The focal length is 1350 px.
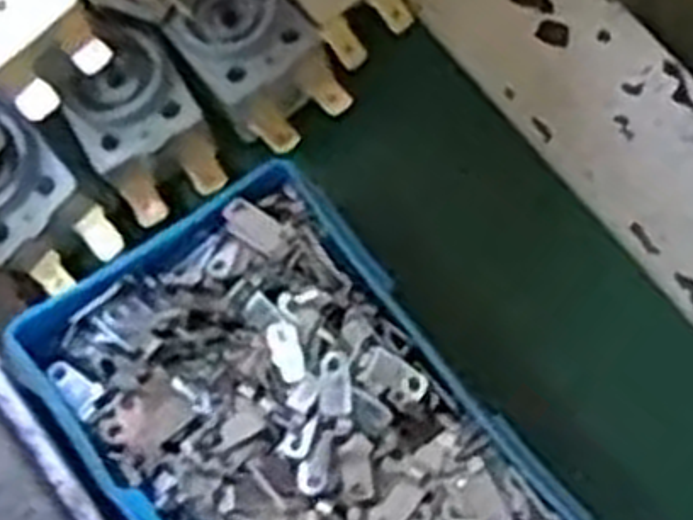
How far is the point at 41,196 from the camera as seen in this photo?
306 mm

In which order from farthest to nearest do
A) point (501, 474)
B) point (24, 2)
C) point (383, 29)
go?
1. point (383, 29)
2. point (24, 2)
3. point (501, 474)

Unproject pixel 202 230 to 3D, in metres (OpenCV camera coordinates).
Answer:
(-0.030, -0.006, 0.291)

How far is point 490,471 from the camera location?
0.266 metres

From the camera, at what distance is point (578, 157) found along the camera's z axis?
1.018ft

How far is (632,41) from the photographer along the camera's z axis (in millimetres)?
321

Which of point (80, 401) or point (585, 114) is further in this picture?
point (585, 114)

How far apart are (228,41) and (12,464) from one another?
0.356 feet

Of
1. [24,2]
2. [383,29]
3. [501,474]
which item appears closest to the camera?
[501,474]

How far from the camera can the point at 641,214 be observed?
11.84 inches

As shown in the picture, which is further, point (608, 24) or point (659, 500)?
point (608, 24)

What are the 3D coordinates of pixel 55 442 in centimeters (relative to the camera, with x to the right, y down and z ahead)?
(-5.8, 3.7, 27.6)

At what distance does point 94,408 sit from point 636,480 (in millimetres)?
114

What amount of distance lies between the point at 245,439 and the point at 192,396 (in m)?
0.014

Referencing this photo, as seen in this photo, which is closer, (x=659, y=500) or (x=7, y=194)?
(x=659, y=500)

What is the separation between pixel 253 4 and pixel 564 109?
7.5 centimetres

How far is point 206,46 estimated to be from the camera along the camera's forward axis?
31.6 centimetres

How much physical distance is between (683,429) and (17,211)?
0.153 meters

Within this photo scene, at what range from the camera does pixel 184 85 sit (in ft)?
1.031

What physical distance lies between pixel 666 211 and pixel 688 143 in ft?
0.060

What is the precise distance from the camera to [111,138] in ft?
1.024

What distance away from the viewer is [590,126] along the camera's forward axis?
31.3 centimetres

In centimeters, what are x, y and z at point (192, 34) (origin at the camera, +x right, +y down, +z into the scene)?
(-3.4, -5.1, 31.7)
